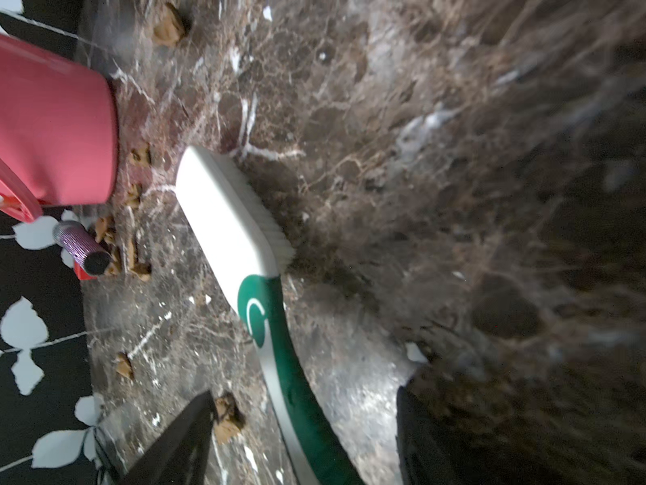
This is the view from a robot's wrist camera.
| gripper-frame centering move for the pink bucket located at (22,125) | left: 27.3 centimetres, up: 7.1 centimetres |
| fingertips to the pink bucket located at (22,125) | 35.9 centimetres |
